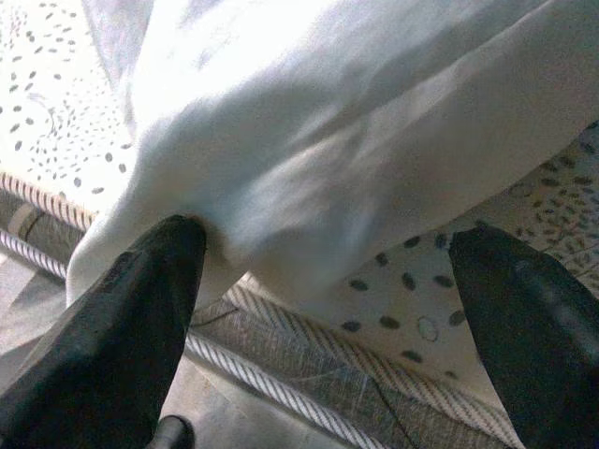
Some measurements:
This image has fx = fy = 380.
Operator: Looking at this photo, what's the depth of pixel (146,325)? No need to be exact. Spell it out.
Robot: seven centimetres
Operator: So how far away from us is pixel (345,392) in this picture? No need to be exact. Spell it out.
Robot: sixteen centimetres
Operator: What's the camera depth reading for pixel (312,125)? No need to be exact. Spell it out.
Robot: seven centimetres
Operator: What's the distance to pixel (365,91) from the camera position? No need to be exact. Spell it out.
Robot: seven centimetres
